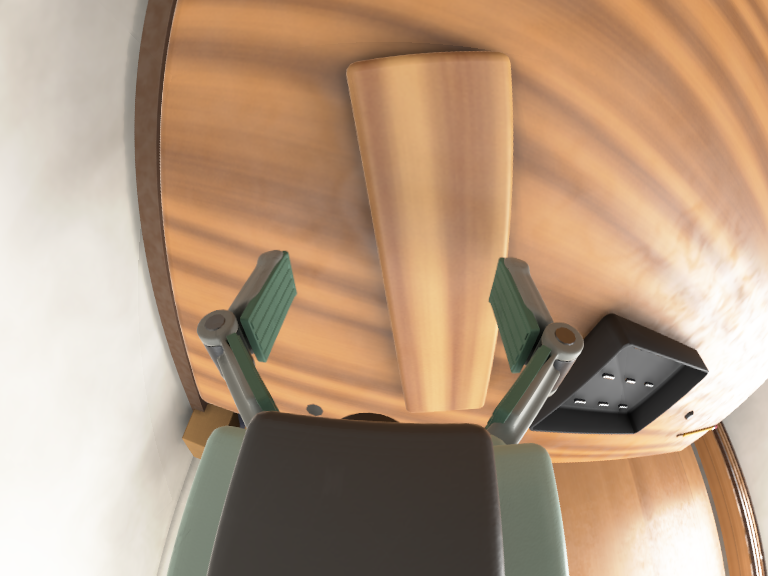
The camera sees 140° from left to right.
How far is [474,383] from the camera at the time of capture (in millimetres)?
227

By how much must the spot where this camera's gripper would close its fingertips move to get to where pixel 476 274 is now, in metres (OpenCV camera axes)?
(0.046, -0.003, 0.028)

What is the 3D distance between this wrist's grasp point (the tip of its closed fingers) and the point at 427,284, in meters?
0.040

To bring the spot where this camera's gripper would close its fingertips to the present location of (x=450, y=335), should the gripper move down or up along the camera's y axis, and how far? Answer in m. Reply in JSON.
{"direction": "down", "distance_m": 0.035}

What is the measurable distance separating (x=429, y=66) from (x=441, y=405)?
24.0 centimetres

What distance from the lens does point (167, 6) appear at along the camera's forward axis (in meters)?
0.387

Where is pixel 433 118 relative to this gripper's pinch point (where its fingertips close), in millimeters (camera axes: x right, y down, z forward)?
(17, -66, -20)

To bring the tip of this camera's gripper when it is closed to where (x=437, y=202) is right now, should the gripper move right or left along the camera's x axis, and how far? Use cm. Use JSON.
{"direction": "right", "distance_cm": 2.1}

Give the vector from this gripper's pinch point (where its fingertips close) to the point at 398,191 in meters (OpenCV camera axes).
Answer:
(0.003, -0.040, 0.002)

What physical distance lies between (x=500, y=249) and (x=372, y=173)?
75 mm

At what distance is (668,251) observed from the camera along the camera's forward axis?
0.164 metres

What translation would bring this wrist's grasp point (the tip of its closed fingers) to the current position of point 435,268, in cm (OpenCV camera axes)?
(2.4, -0.6, 2.8)

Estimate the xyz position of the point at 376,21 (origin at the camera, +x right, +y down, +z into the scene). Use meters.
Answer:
(-0.003, -0.121, 0.106)

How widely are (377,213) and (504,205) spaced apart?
0.061 m

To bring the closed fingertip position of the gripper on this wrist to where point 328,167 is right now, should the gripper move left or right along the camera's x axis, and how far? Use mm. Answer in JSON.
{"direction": "left", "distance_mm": 33}

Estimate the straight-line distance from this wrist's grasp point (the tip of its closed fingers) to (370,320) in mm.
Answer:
90

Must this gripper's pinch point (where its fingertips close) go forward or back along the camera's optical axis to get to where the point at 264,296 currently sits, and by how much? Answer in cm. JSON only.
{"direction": "back", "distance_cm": 2.5}

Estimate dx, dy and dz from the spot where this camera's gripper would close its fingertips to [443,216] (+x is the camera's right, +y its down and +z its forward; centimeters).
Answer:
(2.5, -3.0, 0.9)

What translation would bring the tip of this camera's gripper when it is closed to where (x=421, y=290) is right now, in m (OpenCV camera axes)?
(0.017, 0.006, 0.037)

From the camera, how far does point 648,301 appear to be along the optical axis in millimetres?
194
